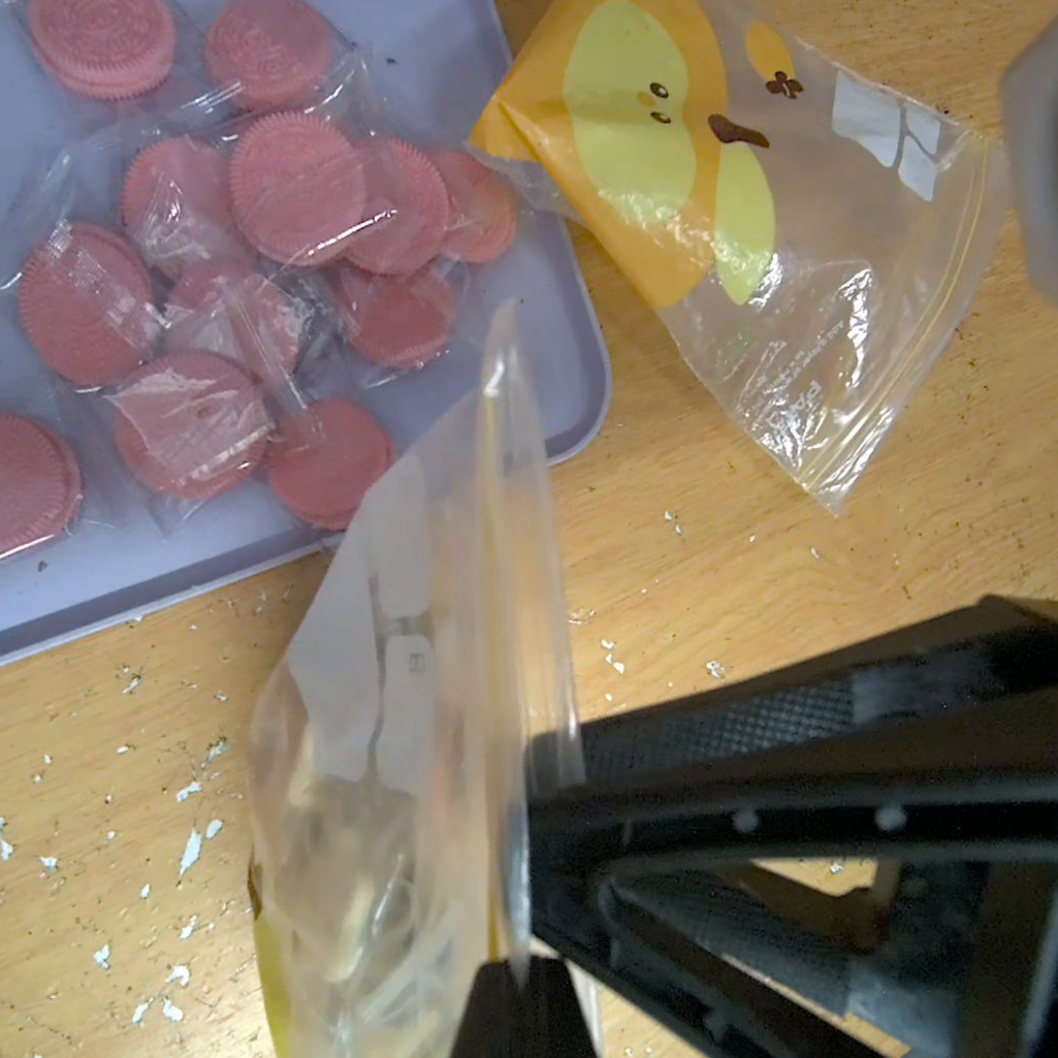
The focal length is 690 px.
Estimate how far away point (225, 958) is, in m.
0.25
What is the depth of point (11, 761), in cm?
23.1
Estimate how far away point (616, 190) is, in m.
0.23
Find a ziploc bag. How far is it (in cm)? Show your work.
Location: (790, 204)
Opposite edges: (513, 69), (944, 347)
Apparent span = √((944 - 513)² + (347 - 69)²) = 513 px
Physical span ≈ 19.8 cm
Distance = focal length · physical span / apparent span = 690 · 19.8 / 513 = 26.6 cm
